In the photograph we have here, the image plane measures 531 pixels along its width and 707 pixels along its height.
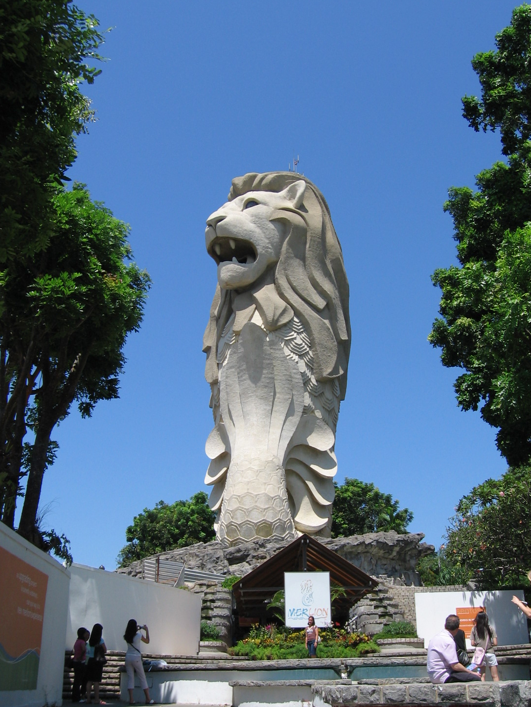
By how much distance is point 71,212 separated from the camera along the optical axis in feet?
45.6

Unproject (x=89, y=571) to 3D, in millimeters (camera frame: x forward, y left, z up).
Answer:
(10973, 2542, -3153)

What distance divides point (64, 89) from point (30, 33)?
108 centimetres

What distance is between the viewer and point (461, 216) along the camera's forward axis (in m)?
18.0

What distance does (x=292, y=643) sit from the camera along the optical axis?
1189cm

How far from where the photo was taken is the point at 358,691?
4.39 metres

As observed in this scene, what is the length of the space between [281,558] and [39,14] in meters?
10.3

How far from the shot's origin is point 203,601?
14920 mm

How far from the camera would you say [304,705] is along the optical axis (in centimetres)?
884

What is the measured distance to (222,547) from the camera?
19.4 metres

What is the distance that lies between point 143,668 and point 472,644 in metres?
4.33

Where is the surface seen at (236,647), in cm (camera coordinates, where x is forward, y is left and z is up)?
(1250, 48, -484)

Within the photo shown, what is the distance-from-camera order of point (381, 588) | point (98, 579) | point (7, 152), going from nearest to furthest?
point (7, 152), point (98, 579), point (381, 588)

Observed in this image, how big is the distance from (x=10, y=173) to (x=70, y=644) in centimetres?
726

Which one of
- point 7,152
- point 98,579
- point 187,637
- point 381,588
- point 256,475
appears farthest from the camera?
point 256,475

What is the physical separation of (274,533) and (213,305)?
7.52 meters

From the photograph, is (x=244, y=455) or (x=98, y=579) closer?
(x=98, y=579)

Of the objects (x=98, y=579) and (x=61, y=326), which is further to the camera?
(x=61, y=326)

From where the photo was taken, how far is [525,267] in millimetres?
10605

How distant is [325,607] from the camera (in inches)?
470

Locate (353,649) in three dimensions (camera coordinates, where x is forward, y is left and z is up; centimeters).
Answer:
(1170, -136, -456)

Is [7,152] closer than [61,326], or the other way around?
[7,152]

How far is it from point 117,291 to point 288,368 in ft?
26.7
